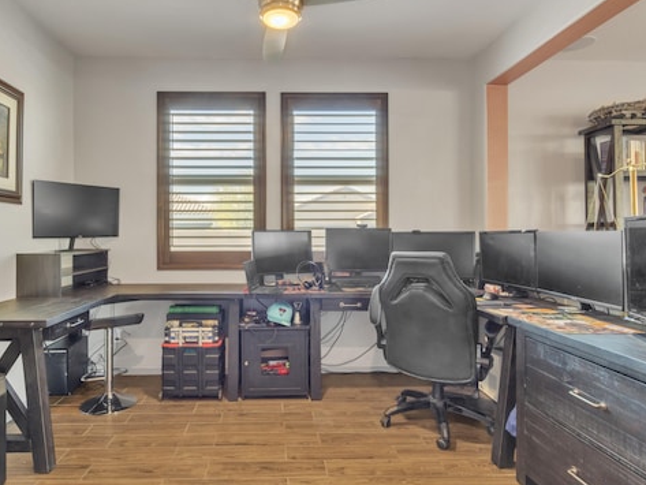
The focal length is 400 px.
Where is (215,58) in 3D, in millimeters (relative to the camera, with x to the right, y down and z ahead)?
(-958, -1631, 3418)

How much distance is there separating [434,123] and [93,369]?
367 cm

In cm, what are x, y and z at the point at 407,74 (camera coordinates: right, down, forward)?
(75, -151, 367)

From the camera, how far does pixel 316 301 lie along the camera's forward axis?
2982mm

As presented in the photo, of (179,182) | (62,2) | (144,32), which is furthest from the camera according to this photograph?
(179,182)

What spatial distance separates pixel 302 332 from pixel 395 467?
1101 mm

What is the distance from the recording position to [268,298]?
298 cm

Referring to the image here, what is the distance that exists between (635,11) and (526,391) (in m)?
2.68

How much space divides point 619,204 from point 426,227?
1.44 m

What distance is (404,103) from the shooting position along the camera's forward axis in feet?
12.1

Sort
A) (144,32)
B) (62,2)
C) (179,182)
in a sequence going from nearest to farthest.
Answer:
(62,2), (144,32), (179,182)

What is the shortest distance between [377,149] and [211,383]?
2.43 m

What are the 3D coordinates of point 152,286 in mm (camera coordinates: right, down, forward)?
(-1442, 368, 3250)

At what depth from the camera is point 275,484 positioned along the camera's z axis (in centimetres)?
200

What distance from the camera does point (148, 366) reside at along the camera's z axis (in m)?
3.40

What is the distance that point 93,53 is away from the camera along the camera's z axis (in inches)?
127

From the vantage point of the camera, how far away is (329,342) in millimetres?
3627

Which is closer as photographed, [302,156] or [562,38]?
[562,38]

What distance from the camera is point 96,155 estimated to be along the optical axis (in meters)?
3.32

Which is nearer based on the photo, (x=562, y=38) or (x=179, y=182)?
(x=562, y=38)

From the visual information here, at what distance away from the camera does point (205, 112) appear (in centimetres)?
350

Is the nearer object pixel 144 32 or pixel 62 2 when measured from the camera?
pixel 62 2

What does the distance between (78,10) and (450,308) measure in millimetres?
3118
